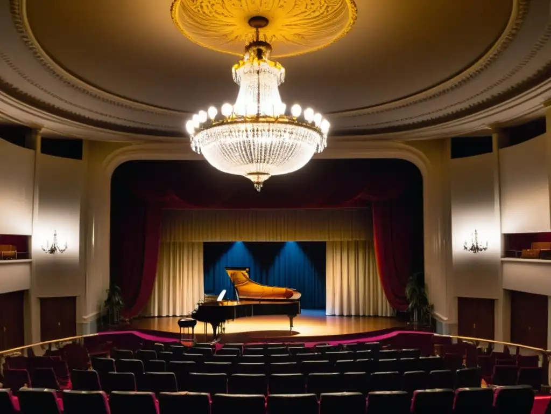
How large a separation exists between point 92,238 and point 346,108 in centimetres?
714

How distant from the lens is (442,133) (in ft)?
39.8

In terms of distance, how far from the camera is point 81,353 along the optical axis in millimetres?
8328

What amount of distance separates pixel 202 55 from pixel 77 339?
25.0 feet

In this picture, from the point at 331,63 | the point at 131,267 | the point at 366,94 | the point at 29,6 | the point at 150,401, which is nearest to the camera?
the point at 150,401

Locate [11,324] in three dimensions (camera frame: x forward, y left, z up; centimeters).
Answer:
(1116, 602, -266)

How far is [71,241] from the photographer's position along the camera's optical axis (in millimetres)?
11984

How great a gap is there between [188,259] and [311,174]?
5.61 metres

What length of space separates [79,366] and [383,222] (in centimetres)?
972

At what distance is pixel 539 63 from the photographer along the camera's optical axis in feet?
25.2

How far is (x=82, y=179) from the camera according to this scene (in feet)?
40.6

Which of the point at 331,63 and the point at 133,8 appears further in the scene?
the point at 331,63

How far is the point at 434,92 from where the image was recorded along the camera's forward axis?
941cm

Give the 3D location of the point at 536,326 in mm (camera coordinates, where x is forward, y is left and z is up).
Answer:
(10531, -5608, -2570)

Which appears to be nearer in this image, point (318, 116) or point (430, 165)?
point (318, 116)

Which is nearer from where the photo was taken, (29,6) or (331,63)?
(29,6)

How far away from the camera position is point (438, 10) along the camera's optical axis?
6.10m

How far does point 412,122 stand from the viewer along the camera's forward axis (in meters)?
11.7

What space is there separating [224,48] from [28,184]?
662cm

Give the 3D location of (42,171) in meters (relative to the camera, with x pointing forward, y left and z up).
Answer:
(11.53, 5.47, 0.84)

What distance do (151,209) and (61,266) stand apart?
3678 mm

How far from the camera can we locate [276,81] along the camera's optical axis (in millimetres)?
6406

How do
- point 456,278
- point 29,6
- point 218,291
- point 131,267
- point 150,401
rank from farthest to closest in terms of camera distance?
1. point 218,291
2. point 131,267
3. point 456,278
4. point 29,6
5. point 150,401
